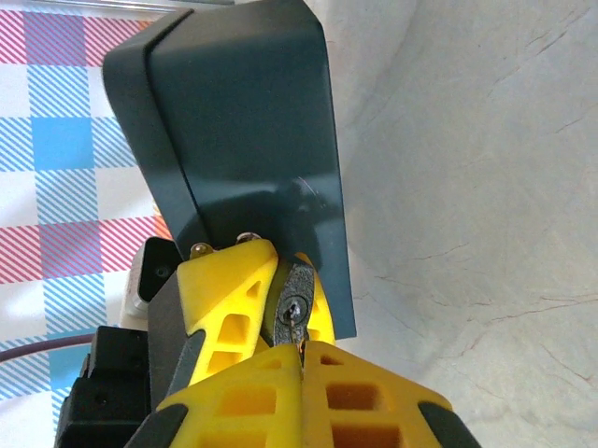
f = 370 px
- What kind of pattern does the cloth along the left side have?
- It has a checked pattern of blue, pink, purple and white squares, some of them filled with diagonal stripes.
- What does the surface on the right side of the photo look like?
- A pale grey, marble-like surface with thin brownish veins.
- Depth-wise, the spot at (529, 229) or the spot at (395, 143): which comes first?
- the spot at (529, 229)
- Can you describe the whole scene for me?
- A yellow and black gripper reaches in from the bottom of the photo towards a large dark grey-blue object with a smooth surface. A colourful checked cloth lies to the left, and a pale, veined, stone-like surface fills the right side. A small metallic and black item and a dark cable can also be seen near the gripper on the left.
